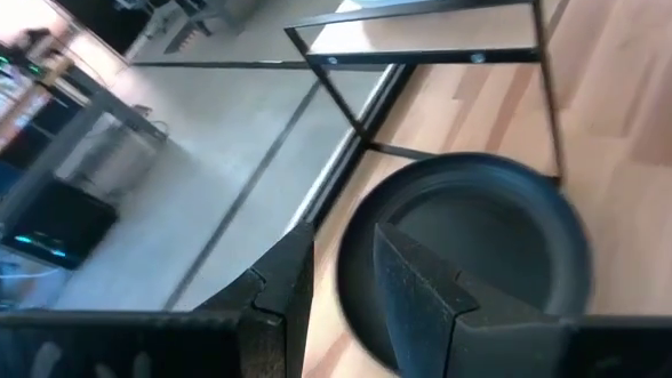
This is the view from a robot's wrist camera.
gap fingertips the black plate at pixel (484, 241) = 24 cm
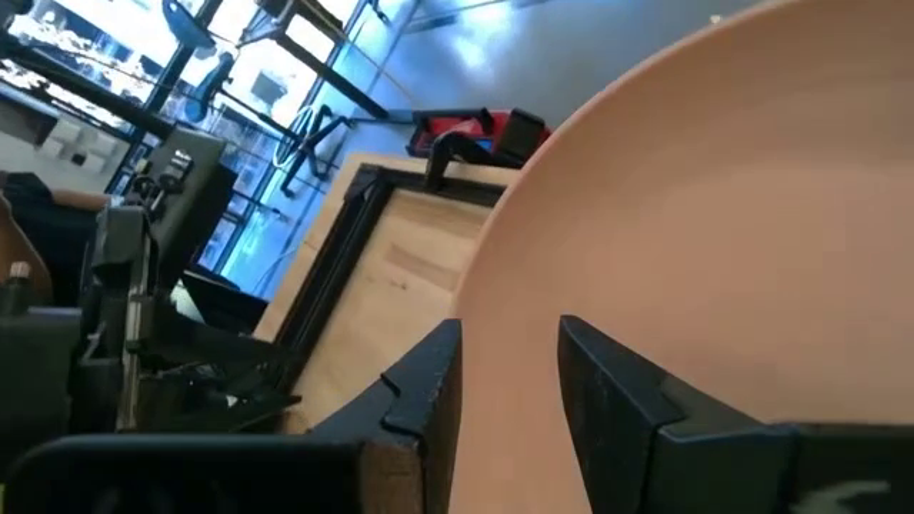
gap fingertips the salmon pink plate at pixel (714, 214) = 8 cm
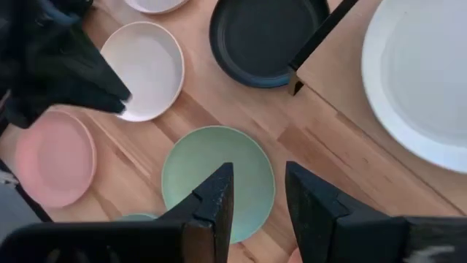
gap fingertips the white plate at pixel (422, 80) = 21 cm
